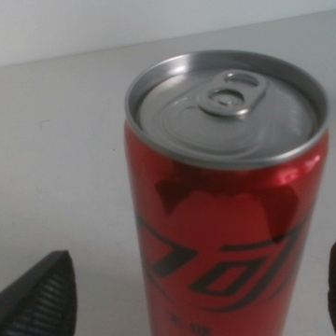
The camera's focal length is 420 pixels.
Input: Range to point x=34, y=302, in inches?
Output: About 3.7in.
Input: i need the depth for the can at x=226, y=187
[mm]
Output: About 96mm.
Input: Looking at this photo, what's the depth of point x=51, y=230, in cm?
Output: About 26.6cm.
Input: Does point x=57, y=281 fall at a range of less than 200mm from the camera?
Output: Yes.
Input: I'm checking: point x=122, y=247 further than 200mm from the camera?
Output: Yes.
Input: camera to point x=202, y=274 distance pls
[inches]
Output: About 4.4in.
